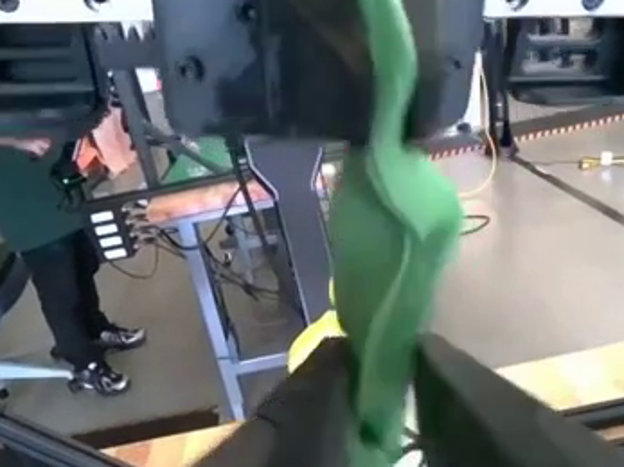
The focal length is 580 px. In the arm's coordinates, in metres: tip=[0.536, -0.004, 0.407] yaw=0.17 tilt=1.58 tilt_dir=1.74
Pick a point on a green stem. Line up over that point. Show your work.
Green stem: at (380, 290)
Spot straight below the gripper: (369, 366)
Offset right in the picture ≈ 0.004 m
Offset up in the picture ≈ -0.004 m
Picture right, in the arm's axes = (cos(yaw), sin(yaw)) = (cos(0.17), sin(0.17)) = (0.986, 0.169)
Picture up, in the arm's axes = (-sin(yaw), cos(yaw)) = (-0.169, 0.986)
Move = offset right × picture right + offset up × picture up = 0.004 × (0.986, 0.169) + (-0.004) × (-0.169, 0.986) = (0.005, -0.003) m
New position = tip + move = (0.536, -0.004) + (0.005, -0.003) = (0.541, -0.007) m
Length of the move = √(0.005² + (-0.003)²) = 0.006 m
Lined up already (within 0.02 m)? 0.006 < 0.02, so yes
